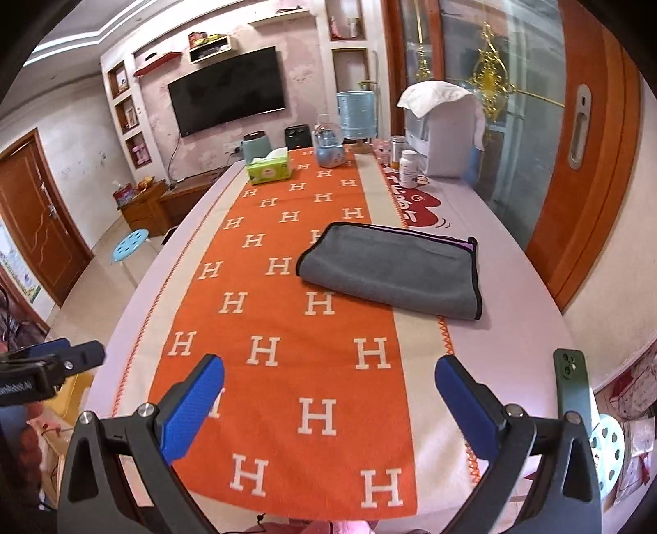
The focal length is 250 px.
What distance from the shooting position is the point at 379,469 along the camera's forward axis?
0.213 meters

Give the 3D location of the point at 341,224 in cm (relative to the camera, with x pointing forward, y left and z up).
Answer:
(50.8, -2.4, 11.9)

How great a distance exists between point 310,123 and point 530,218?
207.3 centimetres

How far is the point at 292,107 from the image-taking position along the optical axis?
1845mm

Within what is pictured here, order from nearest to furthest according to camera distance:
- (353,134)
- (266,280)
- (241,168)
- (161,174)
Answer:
(266,280) → (353,134) → (241,168) → (161,174)

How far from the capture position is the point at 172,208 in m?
2.140

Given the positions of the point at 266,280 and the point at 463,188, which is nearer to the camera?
the point at 266,280

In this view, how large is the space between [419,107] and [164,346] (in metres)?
0.798

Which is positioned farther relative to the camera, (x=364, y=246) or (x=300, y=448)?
(x=364, y=246)

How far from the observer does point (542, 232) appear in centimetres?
37.7

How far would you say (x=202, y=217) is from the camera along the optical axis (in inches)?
25.61

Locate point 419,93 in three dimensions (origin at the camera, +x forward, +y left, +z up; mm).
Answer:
(543, -260, 548)

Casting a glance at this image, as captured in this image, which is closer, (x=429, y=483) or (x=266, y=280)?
(x=429, y=483)

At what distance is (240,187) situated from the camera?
76.9cm

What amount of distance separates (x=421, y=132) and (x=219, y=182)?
74.0 cm

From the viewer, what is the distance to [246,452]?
23.6 centimetres

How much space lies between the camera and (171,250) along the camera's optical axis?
1.825ft

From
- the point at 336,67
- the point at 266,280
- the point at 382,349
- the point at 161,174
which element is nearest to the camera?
the point at 382,349

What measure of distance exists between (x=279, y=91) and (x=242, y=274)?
207.4 cm

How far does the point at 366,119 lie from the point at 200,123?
6.455ft

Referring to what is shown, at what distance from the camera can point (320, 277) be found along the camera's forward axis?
0.398 metres

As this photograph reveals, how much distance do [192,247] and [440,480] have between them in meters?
0.659

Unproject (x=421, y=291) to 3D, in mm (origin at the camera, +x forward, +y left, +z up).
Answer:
(362, -140, -14)
